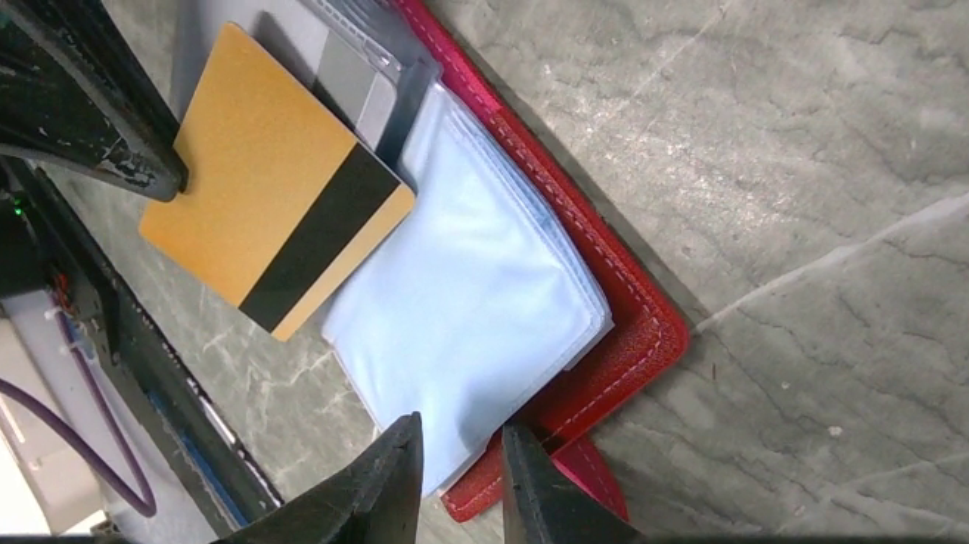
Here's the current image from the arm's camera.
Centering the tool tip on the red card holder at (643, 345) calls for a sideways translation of 35 millimetres right.
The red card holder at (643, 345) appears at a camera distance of 116 millimetres.
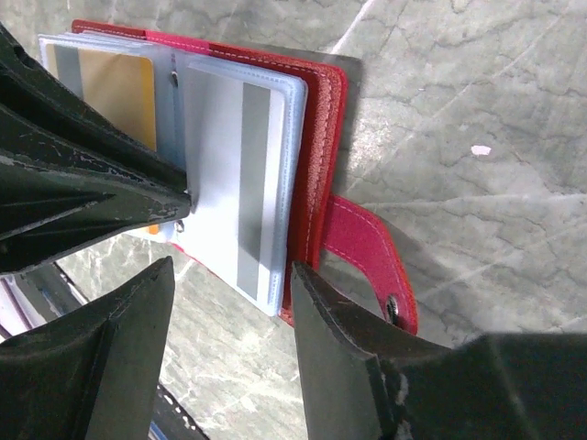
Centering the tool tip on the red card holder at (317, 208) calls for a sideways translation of 30 millimetres right.
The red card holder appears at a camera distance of 135 millimetres.
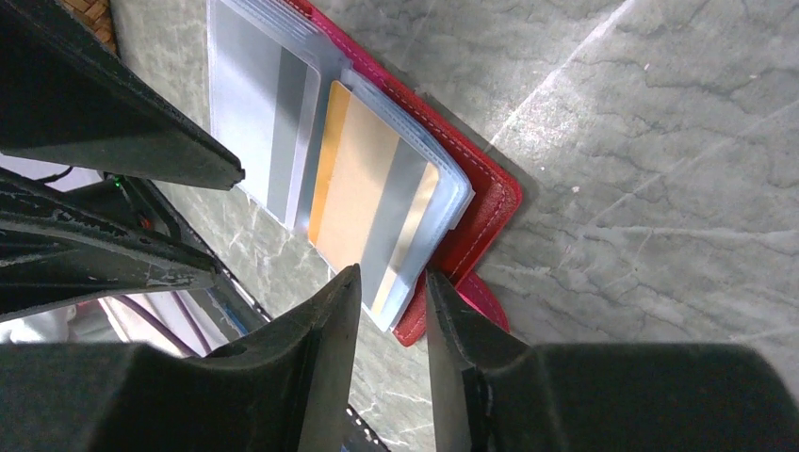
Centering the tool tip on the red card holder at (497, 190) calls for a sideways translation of 32 millimetres right.
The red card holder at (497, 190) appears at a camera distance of 119 millimetres.
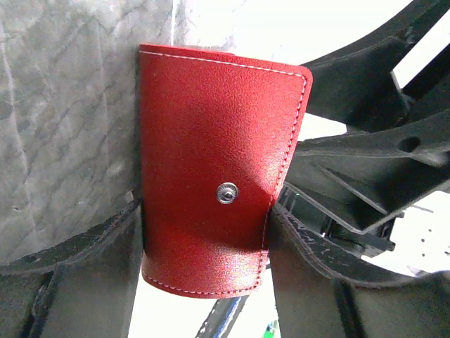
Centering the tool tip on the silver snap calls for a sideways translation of 9 millimetres right.
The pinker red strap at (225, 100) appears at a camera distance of 112 millimetres.
